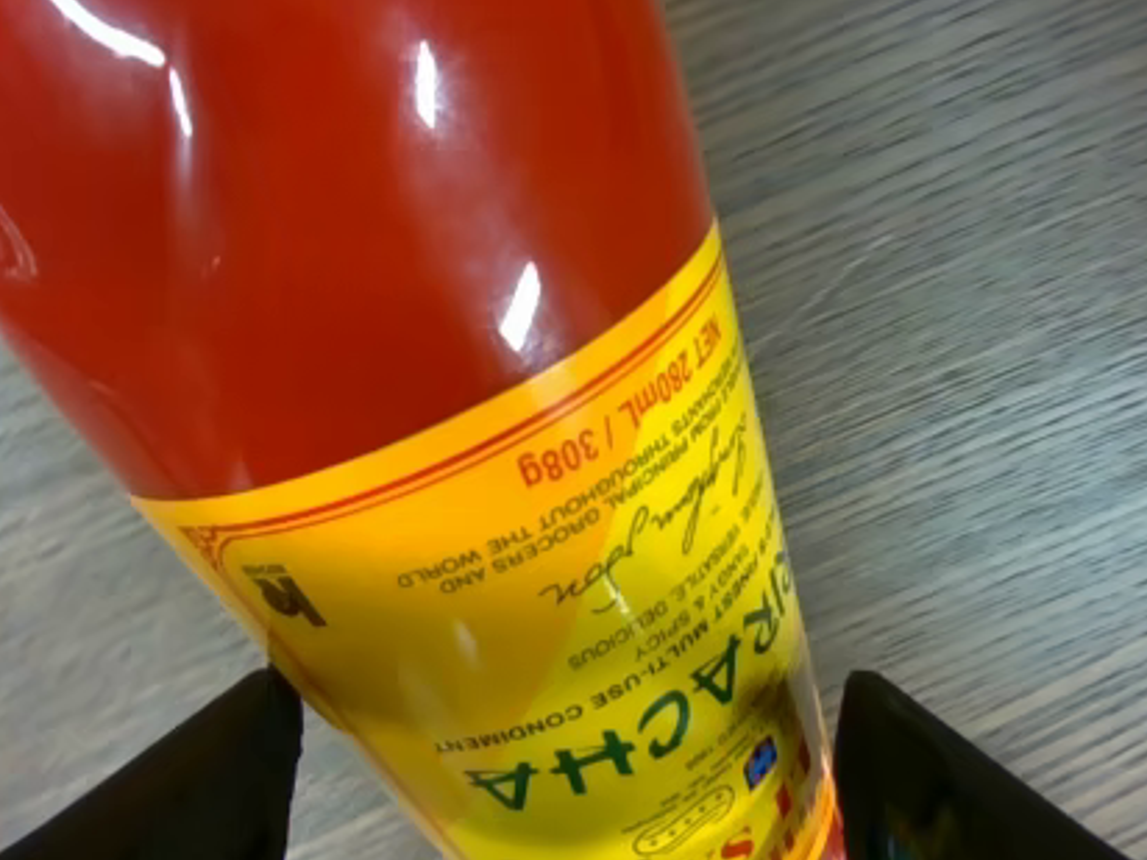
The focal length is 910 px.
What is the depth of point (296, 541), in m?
0.076
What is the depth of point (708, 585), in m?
0.085
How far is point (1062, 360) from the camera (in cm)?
14.0
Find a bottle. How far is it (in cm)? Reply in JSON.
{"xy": [282, 115], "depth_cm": 6.9}
